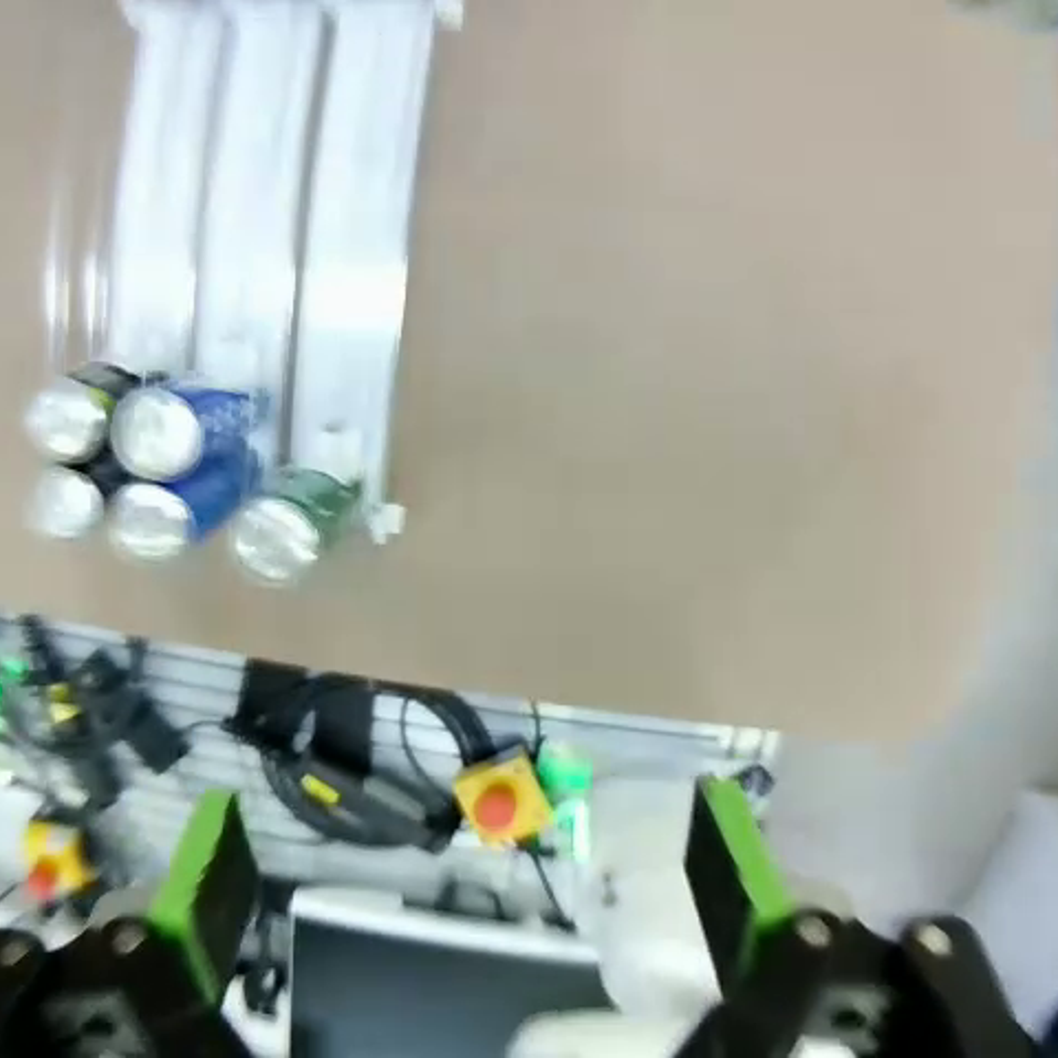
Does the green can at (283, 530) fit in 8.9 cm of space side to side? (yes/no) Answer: yes
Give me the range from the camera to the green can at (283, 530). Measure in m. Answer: about 0.424 m
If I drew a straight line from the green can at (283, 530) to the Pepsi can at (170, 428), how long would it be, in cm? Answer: about 8.4 cm
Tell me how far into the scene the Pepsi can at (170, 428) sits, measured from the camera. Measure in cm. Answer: about 40.9 cm
